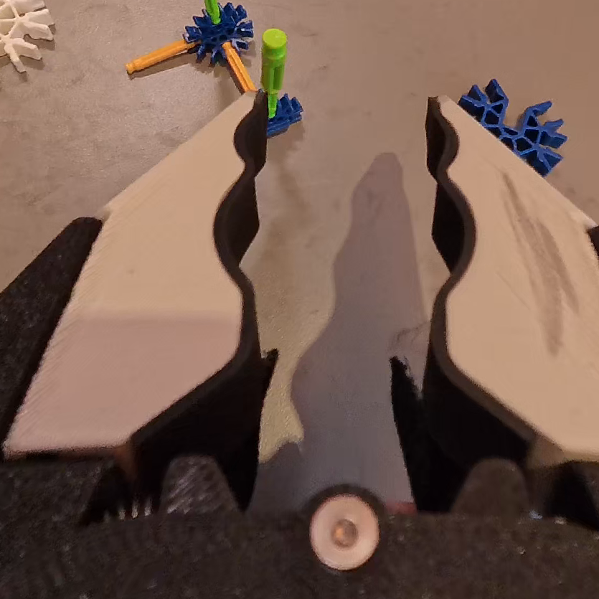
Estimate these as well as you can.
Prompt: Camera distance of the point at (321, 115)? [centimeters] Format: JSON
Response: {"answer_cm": 18.0}

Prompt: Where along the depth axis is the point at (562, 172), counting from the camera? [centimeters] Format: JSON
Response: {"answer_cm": 18.1}

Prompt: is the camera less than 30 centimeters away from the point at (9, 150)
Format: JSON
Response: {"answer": true}

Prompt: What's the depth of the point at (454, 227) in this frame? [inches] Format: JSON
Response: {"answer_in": 4.0}

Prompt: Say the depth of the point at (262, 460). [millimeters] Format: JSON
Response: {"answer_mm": 159}

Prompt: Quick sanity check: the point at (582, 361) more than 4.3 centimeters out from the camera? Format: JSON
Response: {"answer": true}

